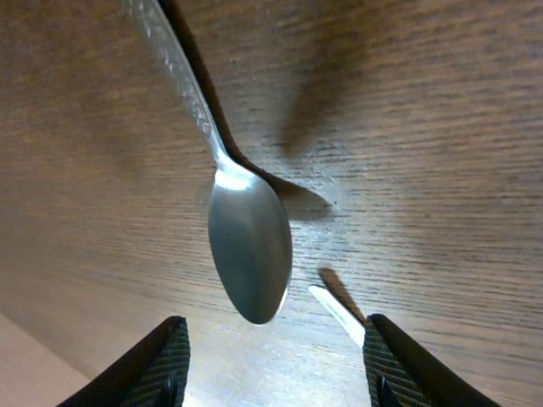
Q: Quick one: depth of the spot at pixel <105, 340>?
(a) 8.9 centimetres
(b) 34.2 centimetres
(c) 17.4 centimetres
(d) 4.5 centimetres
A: (b)
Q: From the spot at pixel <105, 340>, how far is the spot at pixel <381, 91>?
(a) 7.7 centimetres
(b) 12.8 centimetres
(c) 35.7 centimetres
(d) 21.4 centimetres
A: (c)
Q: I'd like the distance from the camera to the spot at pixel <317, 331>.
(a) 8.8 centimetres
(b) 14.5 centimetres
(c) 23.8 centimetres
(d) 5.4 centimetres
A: (b)
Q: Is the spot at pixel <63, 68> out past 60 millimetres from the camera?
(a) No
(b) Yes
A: (b)
